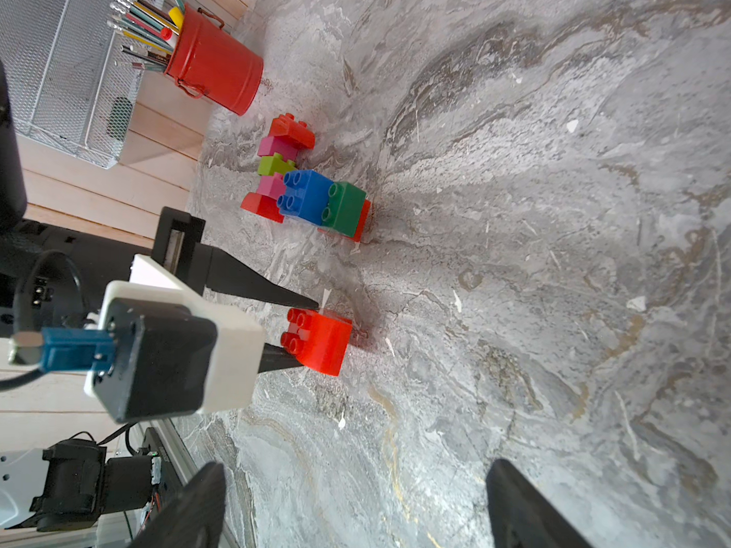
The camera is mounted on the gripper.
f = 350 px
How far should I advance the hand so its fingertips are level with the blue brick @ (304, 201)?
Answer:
~17.7 cm
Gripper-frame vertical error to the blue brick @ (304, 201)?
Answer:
up by 2.8 cm
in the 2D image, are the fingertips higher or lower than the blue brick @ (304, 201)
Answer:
lower
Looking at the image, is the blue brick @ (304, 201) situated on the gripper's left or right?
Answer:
left
